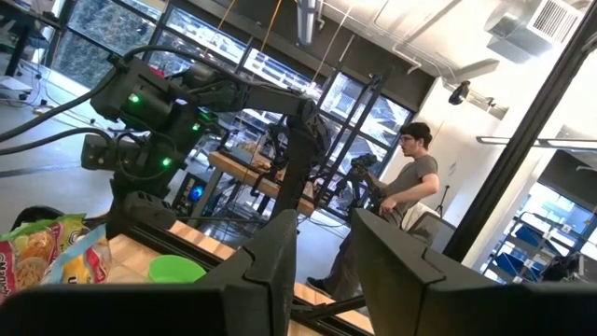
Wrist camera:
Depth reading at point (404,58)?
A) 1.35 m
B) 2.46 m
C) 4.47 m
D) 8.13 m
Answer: C)
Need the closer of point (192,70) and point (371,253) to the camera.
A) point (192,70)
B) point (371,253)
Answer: B)
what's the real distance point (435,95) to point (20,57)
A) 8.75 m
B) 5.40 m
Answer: B)
